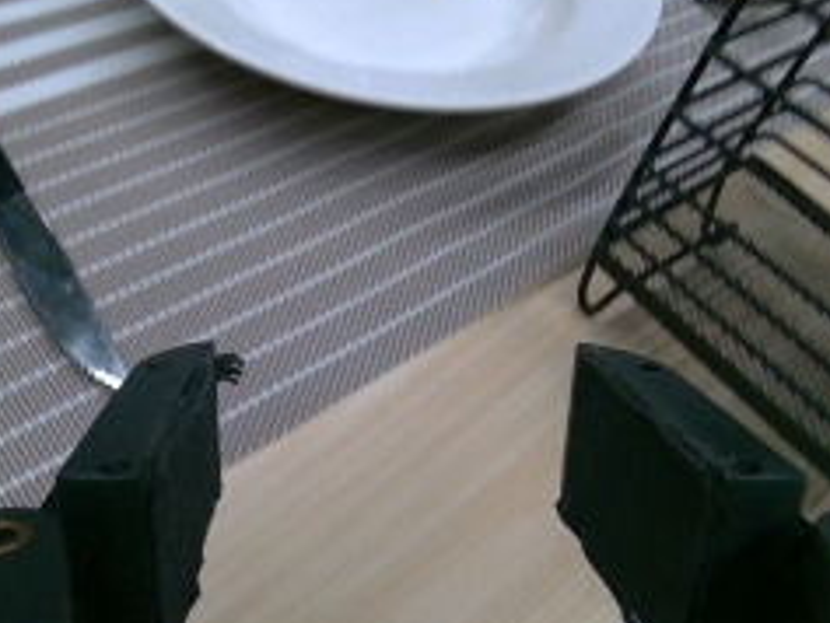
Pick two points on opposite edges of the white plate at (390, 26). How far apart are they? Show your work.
Physical size ≈ 16.4 cm
Edge pixels: (183, 29), (653, 29)
Apparent size = 653 - 183 = 470 px
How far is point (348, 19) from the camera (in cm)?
29.6
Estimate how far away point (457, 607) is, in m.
0.185
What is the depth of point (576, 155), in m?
0.280
